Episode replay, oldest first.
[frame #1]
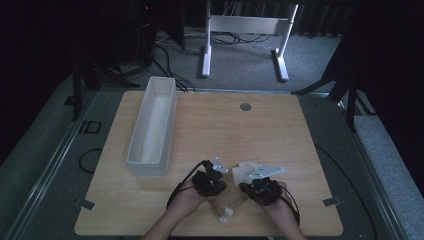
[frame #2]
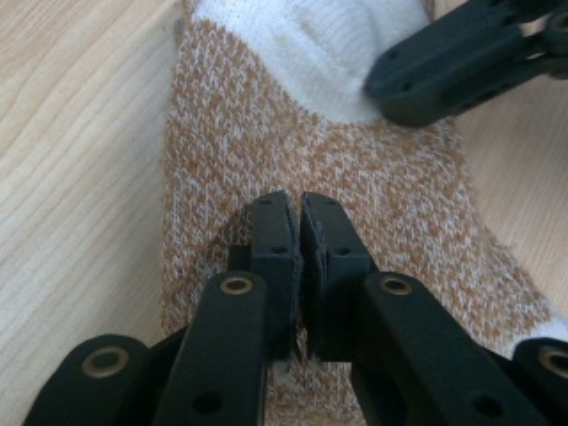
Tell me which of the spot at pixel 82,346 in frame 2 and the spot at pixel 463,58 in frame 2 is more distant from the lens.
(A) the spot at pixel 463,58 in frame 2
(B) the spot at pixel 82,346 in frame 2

A

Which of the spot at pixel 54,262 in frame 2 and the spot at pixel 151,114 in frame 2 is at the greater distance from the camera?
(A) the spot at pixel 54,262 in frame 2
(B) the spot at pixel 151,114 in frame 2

B

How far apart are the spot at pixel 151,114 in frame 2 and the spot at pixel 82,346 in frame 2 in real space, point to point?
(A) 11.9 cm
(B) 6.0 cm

A

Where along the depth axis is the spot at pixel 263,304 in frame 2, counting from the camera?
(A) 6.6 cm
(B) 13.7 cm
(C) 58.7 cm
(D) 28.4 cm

A

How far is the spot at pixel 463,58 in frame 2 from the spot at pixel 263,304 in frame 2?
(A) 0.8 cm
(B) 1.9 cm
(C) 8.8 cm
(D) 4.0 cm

C

